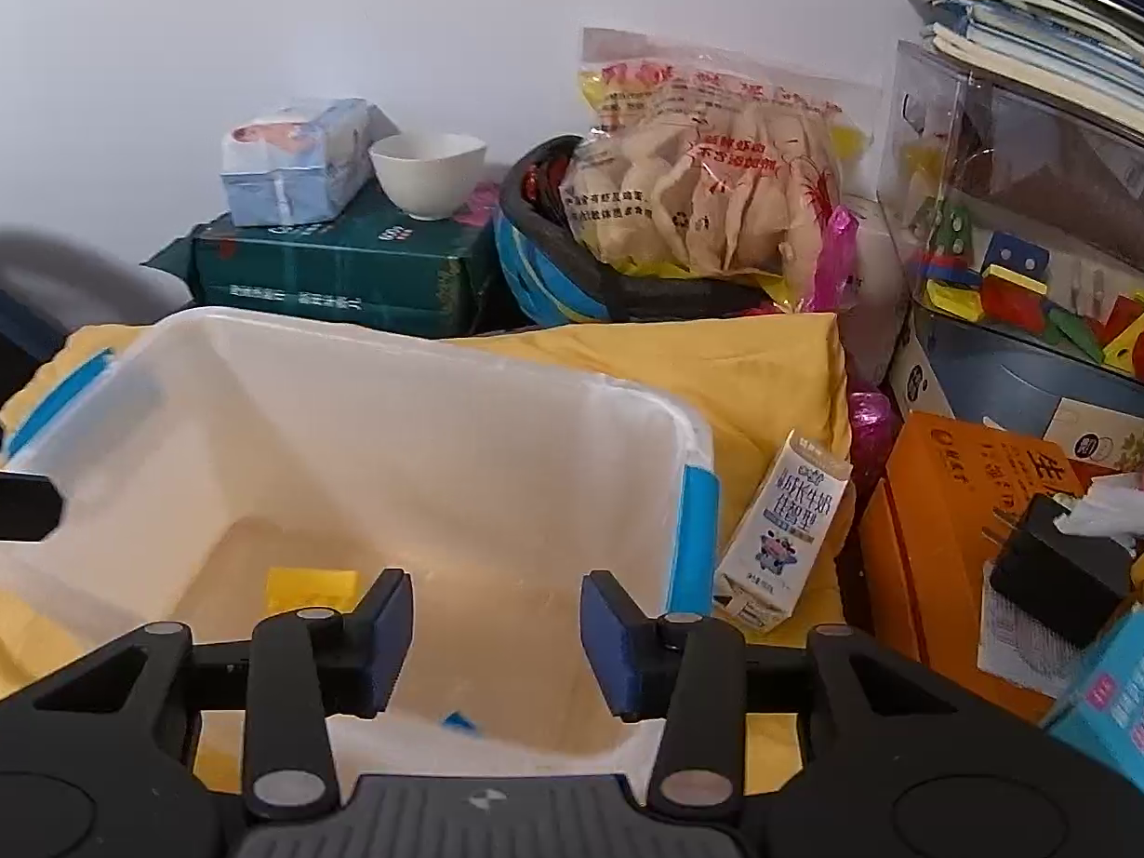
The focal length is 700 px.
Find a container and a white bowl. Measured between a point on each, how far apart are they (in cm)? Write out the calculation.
Container: pixel (414, 357), depth ≈ 31.1 cm
White bowl: pixel (428, 171), depth ≈ 54.8 cm
Offset in the image plane ≈ 18.1 cm
Depth offset = 54.8 − 31.1 = 23.7 cm
Distance = √(offset in the image plane² + depth offset²) = √(18.1² + 23.7²) = 29.8 cm
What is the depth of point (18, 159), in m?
0.799
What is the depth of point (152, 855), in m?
0.041
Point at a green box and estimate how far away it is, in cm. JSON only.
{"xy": [339, 274], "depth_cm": 56.0}
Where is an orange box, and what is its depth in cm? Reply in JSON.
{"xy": [963, 534], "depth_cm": 29.3}
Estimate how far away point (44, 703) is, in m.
0.062
